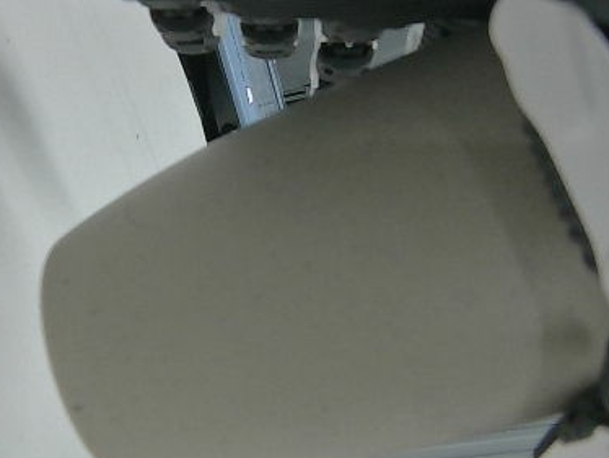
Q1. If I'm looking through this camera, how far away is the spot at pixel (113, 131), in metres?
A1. 0.391 m

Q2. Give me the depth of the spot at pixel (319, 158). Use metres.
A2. 0.117 m

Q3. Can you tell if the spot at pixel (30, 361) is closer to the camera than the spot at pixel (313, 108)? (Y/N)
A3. N

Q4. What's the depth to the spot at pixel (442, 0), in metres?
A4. 0.092 m

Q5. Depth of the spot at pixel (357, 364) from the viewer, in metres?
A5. 0.114 m

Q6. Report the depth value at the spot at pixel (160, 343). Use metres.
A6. 0.125 m

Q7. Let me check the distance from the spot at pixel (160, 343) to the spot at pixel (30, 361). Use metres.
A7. 0.172 m

